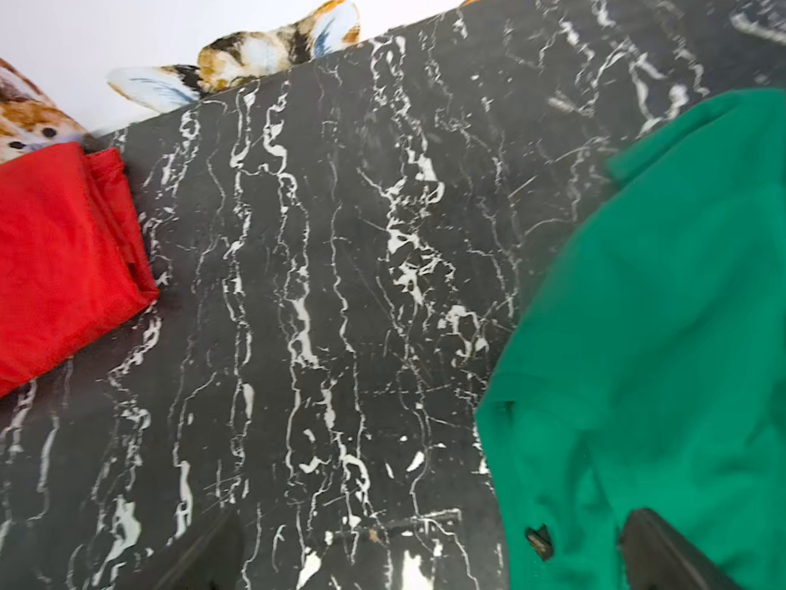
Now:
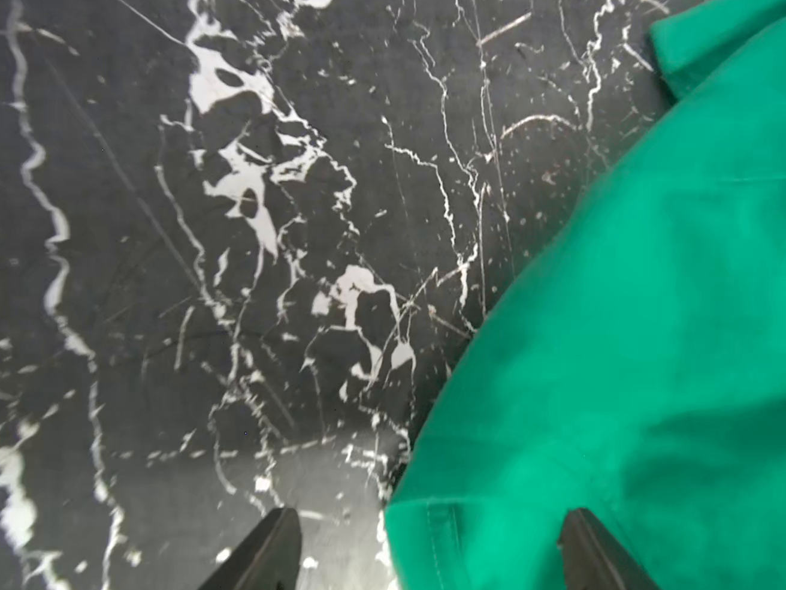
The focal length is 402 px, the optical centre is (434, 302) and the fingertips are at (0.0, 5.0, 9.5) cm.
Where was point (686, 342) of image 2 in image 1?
[620, 313]
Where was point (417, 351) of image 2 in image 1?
[489, 341]
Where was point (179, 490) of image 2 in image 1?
[386, 408]
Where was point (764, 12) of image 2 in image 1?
[677, 134]
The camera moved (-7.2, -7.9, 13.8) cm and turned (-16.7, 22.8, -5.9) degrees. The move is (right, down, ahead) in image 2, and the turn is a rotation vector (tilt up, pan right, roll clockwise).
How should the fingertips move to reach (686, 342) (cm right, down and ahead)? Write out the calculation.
Same point in image 1: (620, 313)
Lens distortion: small
Without the rotation = (620, 313) rotated by (16.7, -22.8, 5.9) degrees = (454, 207)
Disparity in x = 454 - 686 = -232 px
Pixels from centre = 454 - 434 = 20 px
Depth = (focal length · move right - pixels from centre · move ahead) / disparity = (402 · (-7.2) - 20 · 13.8) / (-232) = (-2894.4 - 276) / (-232) = -3170.4 / (-232) = 13.7 cm
Right of the camera = (x - centre x) · depth / focal length = (686 - 434) · 13.7 / 402 = 8.6 cm
Down from the camera = (y - centre y) · depth / focal length = (342 - 302) · 13.7 / 402 = 1.4 cm
Offset = (right, down, depth) - fingertips = (8.6, 1.4, 13.7) - (0.0, 5.0, 9.5) = (8.6, -3.6, 4.2) cm
Is that point where the fingertips would close? no
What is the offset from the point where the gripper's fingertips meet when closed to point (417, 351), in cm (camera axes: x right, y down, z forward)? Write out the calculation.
Same point in image 1: (489, 341)
Lens distortion: small
Without the rotation = (489, 341) rotated by (16.7, -22.8, 5.9) degrees = (327, 218)
Disparity in y = 218 - 351 = -133 px
Pixels from centre = 218 - 302 = -84 px
Depth = (focal length · move down - pixels from centre · move ahead) / disparity = (402 · (-7.9) - (-84) · 13.8) / (-133) = (-3175.8 - (-1159.2)) / (-133) = -2016.6 / (-133) = 15.2 cm
Right of the camera ≈ -0.6 cm
Down from the camera ≈ 1.7 cm
Offset = (right, down, depth) - fingertips = (-0.6, 1.7, 15.2) - (0.0, 5.0, 9.5) = (-0.6, -3.3, 5.7) cm
Is that point where the fingertips would close? no
